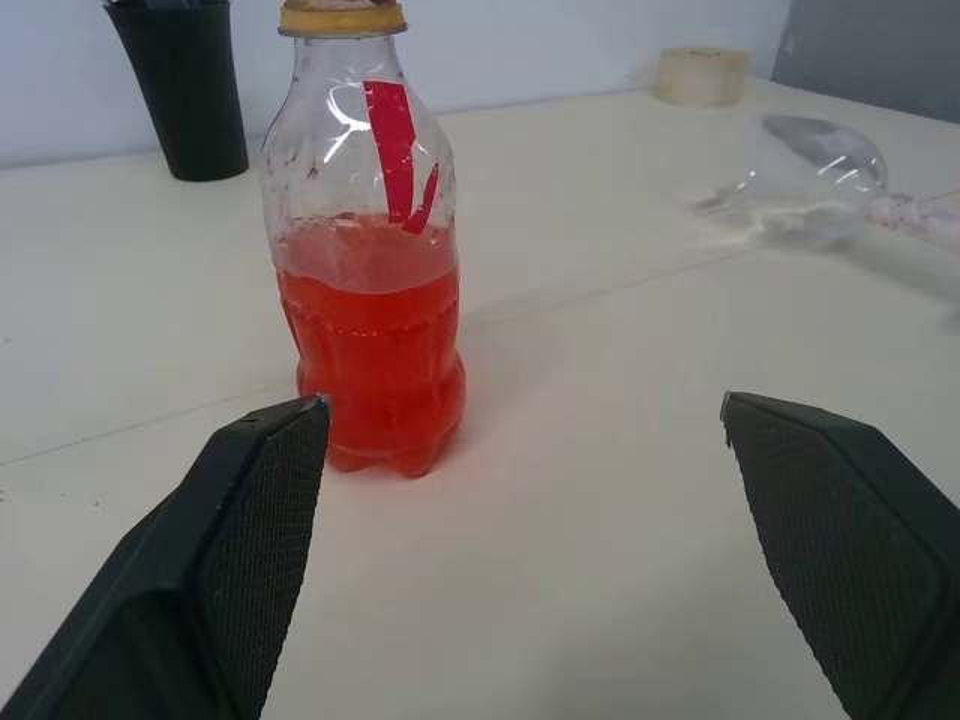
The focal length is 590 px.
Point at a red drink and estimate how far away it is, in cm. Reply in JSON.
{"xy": [371, 351], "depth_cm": 17.8}
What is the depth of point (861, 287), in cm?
32.6
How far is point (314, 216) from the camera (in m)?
0.16
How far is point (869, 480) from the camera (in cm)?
6.7
